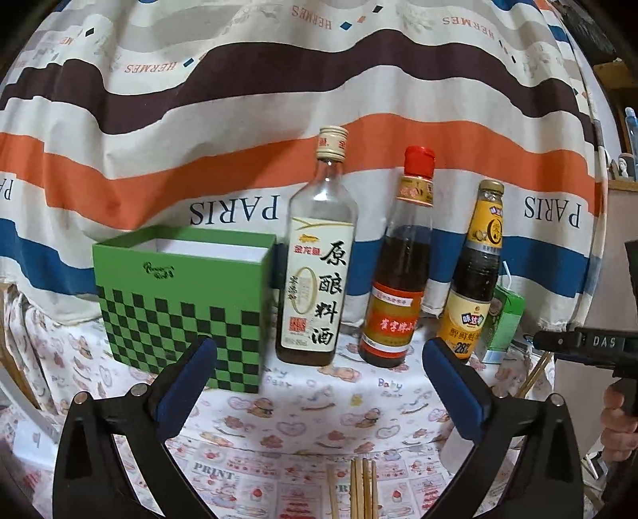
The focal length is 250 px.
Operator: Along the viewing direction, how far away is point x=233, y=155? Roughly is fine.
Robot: 10 inches
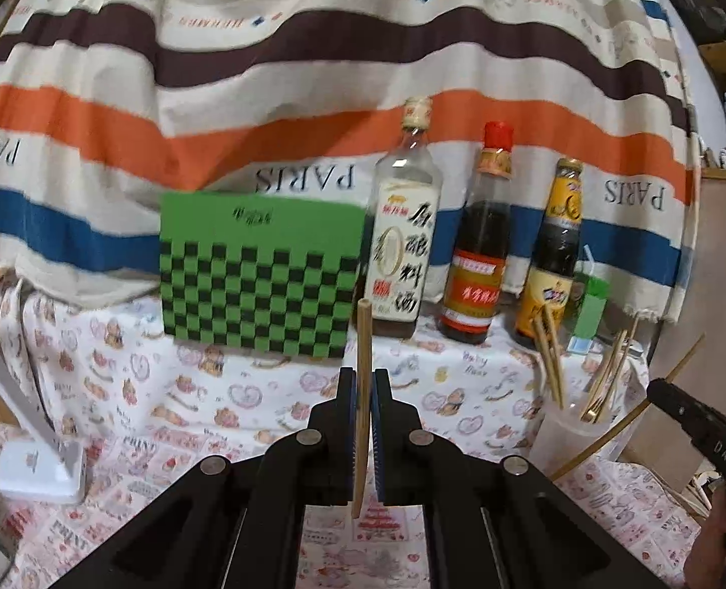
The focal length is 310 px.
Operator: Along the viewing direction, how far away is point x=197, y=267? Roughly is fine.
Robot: 9 inches
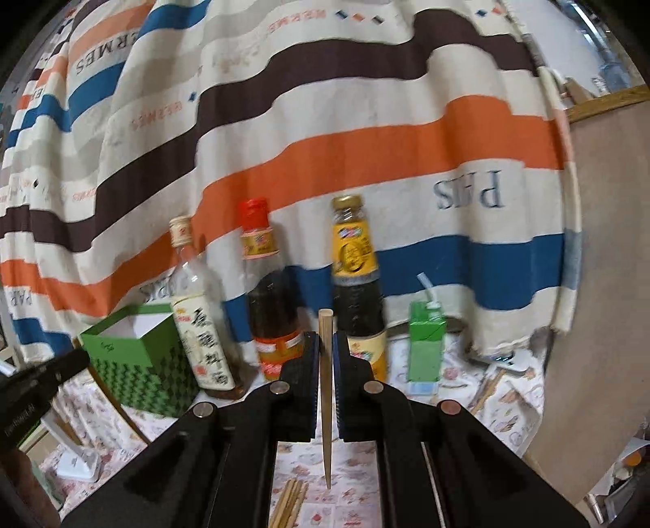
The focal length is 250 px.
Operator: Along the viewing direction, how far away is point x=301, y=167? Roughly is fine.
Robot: 10 inches
